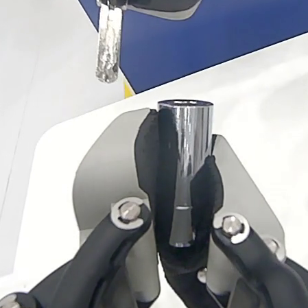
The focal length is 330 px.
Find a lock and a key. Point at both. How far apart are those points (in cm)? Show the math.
Lock: pixel (184, 161), depth ≈ 11.0 cm
Key: pixel (106, 41), depth ≈ 11.1 cm
Offset in the image plane ≈ 4.8 cm
Depth offset = 11.1 − 11.0 = 0.1 cm
Total distance = √(offset in the image plane² + depth offset²) = √(4.8² + 0.1²) = 4.8 cm
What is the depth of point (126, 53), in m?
0.656
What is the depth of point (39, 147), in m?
0.633
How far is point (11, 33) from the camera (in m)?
2.539
